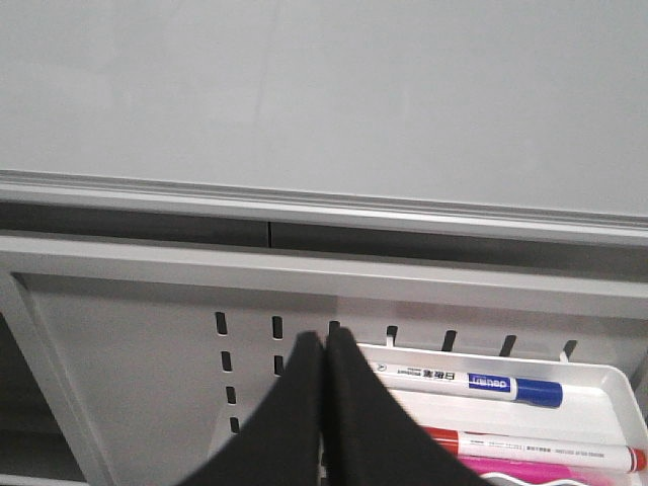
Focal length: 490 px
- the white tray seen at (608, 390) L-R distance from jaws: Right: 0.192 metres.
- Image up/down needed from the gripper's centerline for the white tray seen at (608, 390): Down.
